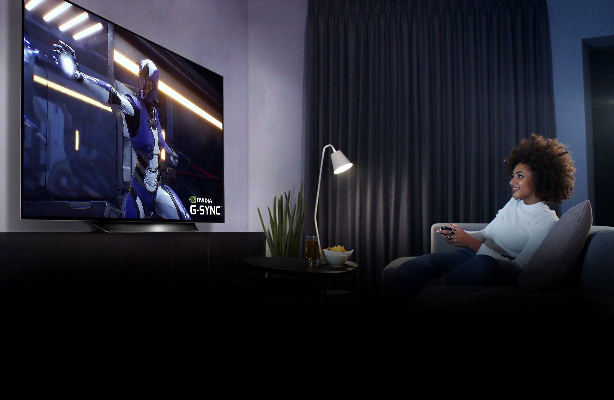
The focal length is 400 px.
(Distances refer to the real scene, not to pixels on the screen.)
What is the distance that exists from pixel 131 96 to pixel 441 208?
2569mm

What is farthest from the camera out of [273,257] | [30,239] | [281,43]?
[281,43]

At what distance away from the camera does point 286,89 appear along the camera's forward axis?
3816mm

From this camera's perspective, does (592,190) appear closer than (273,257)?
No

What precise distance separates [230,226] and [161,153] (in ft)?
3.86

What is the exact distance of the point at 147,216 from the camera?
227 cm

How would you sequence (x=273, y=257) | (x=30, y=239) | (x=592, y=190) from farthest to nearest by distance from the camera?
(x=592, y=190)
(x=273, y=257)
(x=30, y=239)

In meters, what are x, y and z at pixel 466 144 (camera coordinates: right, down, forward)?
(1.38, -0.48, 3.42)

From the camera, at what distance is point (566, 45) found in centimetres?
335

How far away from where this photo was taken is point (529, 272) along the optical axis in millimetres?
1261

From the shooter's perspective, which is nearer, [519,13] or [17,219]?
[17,219]

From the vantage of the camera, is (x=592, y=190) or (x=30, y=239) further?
(x=592, y=190)

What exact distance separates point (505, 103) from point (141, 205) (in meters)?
3.00

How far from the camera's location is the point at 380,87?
141 inches

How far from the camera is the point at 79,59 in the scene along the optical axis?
1.91 meters

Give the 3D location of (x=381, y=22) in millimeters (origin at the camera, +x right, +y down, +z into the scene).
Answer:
(680, -1616, 3604)

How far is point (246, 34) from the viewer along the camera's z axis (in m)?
3.85

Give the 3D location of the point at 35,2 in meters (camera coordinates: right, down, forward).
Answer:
(-1.20, -0.88, 1.75)

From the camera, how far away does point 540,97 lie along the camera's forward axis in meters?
3.34

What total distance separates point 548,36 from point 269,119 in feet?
8.22

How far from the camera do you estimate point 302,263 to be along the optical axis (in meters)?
2.11

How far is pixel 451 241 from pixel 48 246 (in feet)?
5.49

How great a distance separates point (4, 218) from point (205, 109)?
4.77 feet
